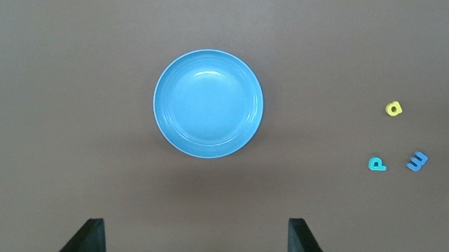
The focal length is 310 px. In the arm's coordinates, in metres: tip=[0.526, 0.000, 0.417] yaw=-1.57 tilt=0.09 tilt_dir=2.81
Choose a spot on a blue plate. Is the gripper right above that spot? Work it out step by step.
Blue plate: pixel (208, 95)
Where the gripper would land: (218, 102)
Offset right in the image ≈ -0.018 m
Offset up in the image ≈ 0.013 m
Image right, in the arm's axes = (cos(yaw), sin(yaw)) = (cos(-1.57), sin(-1.57)) = (0.001, -1.000)
Image up, in the arm's axes = (-sin(yaw), cos(yaw)) = (1.000, 0.001)
Move = offset right · image right + offset up · image up = -0.018 · (0.001, -1.000) + 0.013 · (1.000, 0.001) = (0.013, 0.018) m
Goal = tip + move = (0.526, 0.000) + (0.013, 0.018) = (0.539, 0.018) m
Distance to move = √(0.013² + 0.018²) = 0.022 m
Lined up (within 0.02 m)? 0.022 ≥ 0.02, so no
